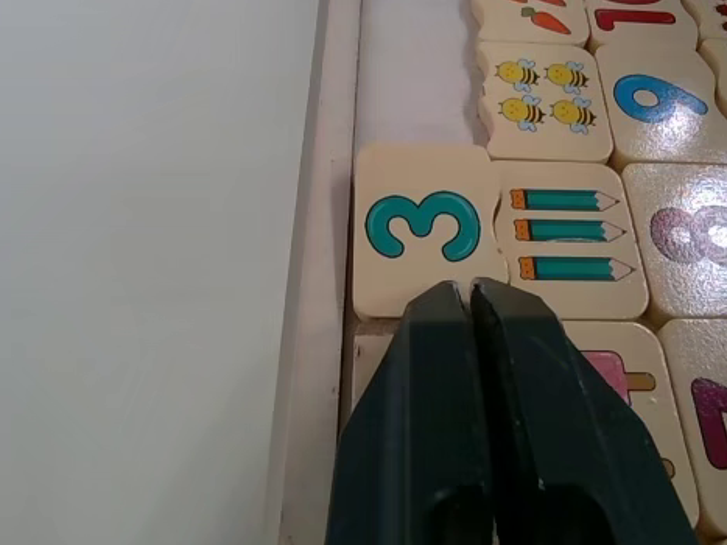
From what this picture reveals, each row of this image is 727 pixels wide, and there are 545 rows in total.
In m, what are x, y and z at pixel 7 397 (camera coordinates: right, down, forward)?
(-0.058, 0.020, 0.105)

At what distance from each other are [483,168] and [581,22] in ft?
0.18

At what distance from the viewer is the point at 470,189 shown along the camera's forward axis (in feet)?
0.39

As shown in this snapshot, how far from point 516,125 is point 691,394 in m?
0.06

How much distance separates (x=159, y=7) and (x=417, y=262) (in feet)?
0.32

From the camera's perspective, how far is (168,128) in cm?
13.2

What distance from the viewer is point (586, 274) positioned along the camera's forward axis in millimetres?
112

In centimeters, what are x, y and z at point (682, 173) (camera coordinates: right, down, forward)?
(6.7, -2.1, 12.3)

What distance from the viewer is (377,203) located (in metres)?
0.12

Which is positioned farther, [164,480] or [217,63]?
[217,63]

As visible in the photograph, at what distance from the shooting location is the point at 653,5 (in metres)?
0.15

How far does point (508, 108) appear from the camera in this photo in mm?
132

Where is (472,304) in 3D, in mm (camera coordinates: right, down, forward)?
(17, 5, 97)

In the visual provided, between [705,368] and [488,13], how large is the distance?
3.84 inches

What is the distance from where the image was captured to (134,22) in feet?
0.49

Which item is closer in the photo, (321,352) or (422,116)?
(321,352)

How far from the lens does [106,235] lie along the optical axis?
0.392 feet

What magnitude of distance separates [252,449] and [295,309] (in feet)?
0.08

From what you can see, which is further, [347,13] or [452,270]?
[347,13]

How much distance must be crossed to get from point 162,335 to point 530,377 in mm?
67

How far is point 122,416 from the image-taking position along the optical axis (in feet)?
0.34
